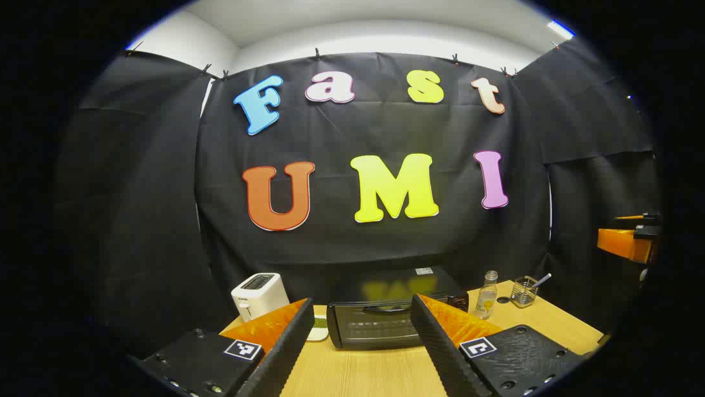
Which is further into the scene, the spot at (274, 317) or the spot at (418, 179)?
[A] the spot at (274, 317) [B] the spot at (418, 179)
B
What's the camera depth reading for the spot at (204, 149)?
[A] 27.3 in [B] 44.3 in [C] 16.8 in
A
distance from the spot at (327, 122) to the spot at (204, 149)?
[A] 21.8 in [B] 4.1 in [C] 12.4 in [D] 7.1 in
A
